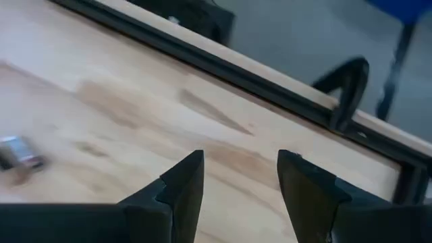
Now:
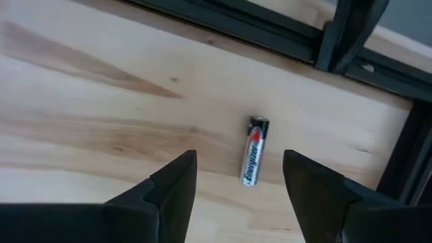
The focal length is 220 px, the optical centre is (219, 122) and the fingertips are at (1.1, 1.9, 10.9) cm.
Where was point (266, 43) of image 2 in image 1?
[300, 112]
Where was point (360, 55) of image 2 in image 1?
[355, 126]
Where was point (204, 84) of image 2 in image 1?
[266, 130]
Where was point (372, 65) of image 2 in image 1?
[365, 133]
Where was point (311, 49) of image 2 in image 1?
[325, 117]
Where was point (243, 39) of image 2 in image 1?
[288, 108]
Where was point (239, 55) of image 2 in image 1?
[286, 118]
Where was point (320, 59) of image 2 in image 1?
[331, 123]
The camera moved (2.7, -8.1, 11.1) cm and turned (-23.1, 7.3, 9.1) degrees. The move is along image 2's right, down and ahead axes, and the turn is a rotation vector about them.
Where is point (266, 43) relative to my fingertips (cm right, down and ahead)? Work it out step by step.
In image 1: (300, 112)
Lens distortion: small
Without the rotation = (300, 112) rotated by (23.1, -7.3, -9.1) degrees = (266, 7)
Parallax in y = 7 - 43 = -36 px
Pixels from centre = 7 - 122 = -115 px
Depth = (focal length × move down - pixels from centre × move ahead) / parallax = (220 × (-8.1) - (-115) × 11.1) / (-36) = (-1782 - (-1276.5)) / (-36) = -505.5 / (-36) = 14.0 cm
Right of the camera = (x - centre x) × depth / focal length = (266 - 219) × 14.0 / 220 = 3.0 cm
Down from the camera = (y - centre y) × depth / focal length = (43 - 122) × 14.0 / 220 = -5.0 cm
Offset = (right, down, depth) - fingertips = (3.0, -5.0, 14.0) - (1.1, 1.9, 10.9) = (1.9, -6.9, 3.1) cm
Between the fingers? no
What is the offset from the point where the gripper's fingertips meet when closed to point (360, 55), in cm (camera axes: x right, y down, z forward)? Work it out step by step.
In image 1: (355, 126)
Lens distortion: small
Without the rotation = (355, 126) rotated by (23.1, -7.3, -9.1) degrees = (321, 15)
Parallax in y = 15 - 55 = -40 px
Pixels from centre = 15 - 122 = -107 px
Depth = (focal length × move down - pixels from centre × move ahead) / parallax = (220 × (-8.1) - (-107) × 11.1) / (-40) = (-1782 - (-1187.7)) / (-40) = -594.3 / (-40) = 14.9 cm
Right of the camera = (x - centre x) × depth / focal length = (360 - 219) × 14.9 / 220 = 9.5 cm
Down from the camera = (y - centre y) × depth / focal length = (55 - 122) × 14.9 / 220 = -4.5 cm
Offset = (right, down, depth) - fingertips = (9.5, -4.5, 14.9) - (1.1, 1.9, 10.9) = (8.4, -6.4, 4.0) cm
Between the fingers? no
